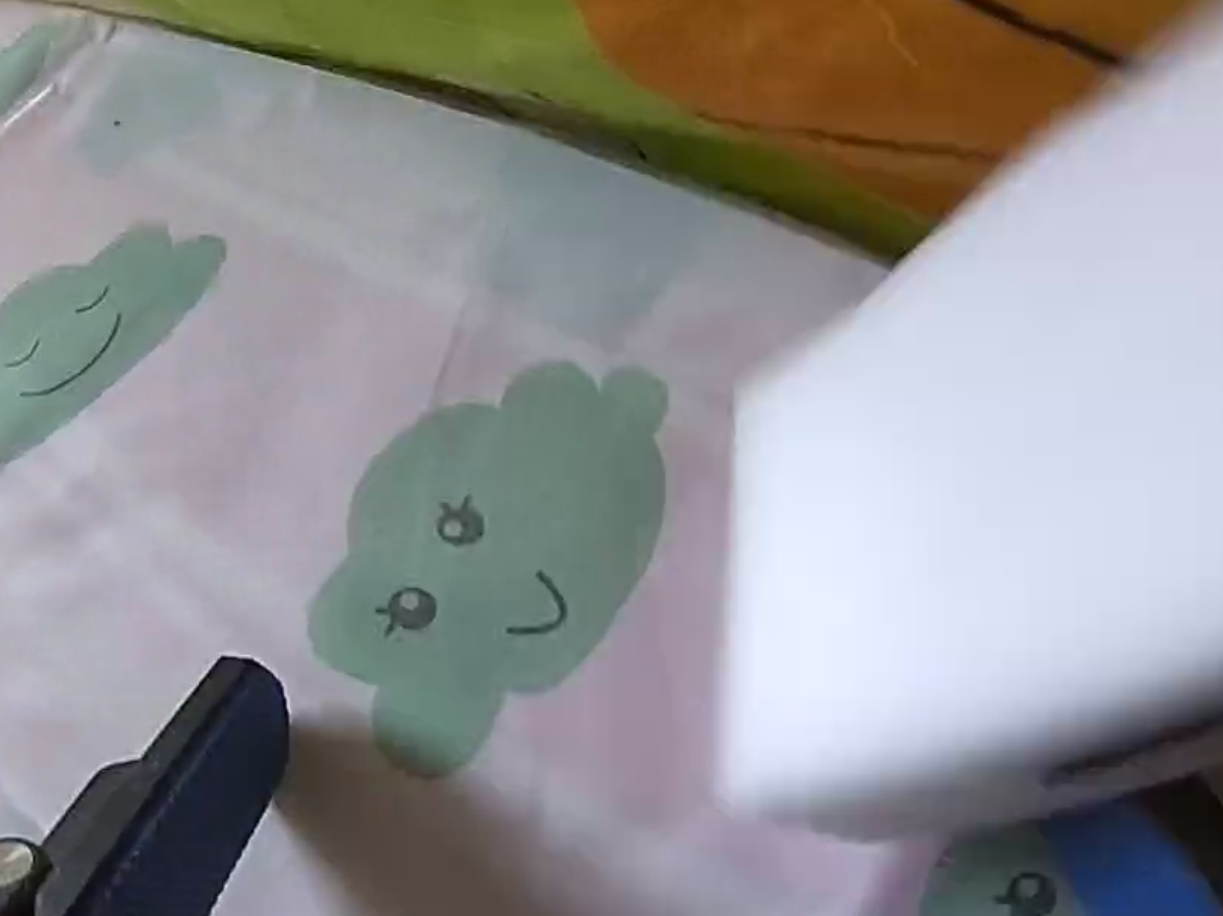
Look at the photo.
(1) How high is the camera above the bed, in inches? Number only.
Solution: 4.8
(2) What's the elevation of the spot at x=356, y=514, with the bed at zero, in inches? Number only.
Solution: 0.0
